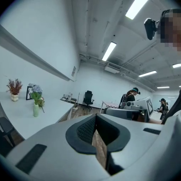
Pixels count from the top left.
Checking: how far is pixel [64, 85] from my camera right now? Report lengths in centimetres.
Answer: Depth: 262.5cm.
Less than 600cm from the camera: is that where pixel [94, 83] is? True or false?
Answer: true
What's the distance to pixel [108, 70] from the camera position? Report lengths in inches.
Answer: 134.1in or so.
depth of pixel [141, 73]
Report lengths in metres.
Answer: Close to 3.063m.
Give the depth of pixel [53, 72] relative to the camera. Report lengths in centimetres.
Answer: Depth: 151.1cm.
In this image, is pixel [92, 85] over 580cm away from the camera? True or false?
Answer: false
